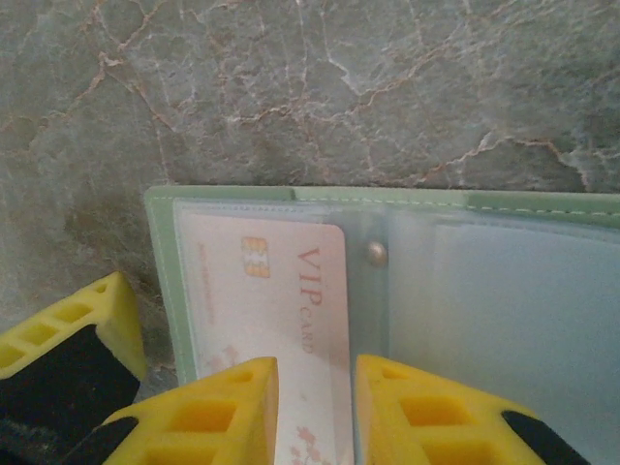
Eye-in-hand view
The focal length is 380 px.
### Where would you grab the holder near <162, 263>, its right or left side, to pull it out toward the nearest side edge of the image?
left

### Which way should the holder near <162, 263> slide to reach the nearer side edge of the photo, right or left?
left

